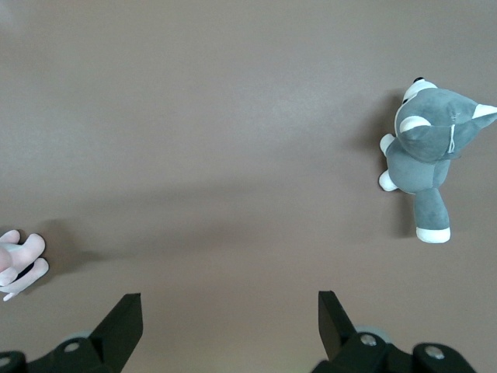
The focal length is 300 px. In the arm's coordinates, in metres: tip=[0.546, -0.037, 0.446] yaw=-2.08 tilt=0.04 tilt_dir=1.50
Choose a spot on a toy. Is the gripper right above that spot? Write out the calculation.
Toy: pixel (439, 120)
Where the gripper would land: (251, 187)
Gap right in the image ~ 0.278 m
Gap up in the image ~ 0.116 m
Image right, in the arm's axes = (cos(yaw), sin(yaw)) = (cos(-2.08), sin(-2.08)) = (-0.487, -0.873)
Image up, in the arm's axes = (-sin(yaw), cos(yaw)) = (0.873, -0.487)
Move = gap right * image right + gap up * image up = 0.278 * (-0.487, -0.873) + 0.116 * (0.873, -0.487) = (-0.034, -0.299) m
Goal = tip + move = (0.546, -0.037) + (-0.034, -0.299) = (0.512, -0.336) m
Distance to move = sqrt((-0.034)**2 + (-0.299)**2) = 0.301 m
Lined up (within 0.02 m)? 0.301 >= 0.02, so no
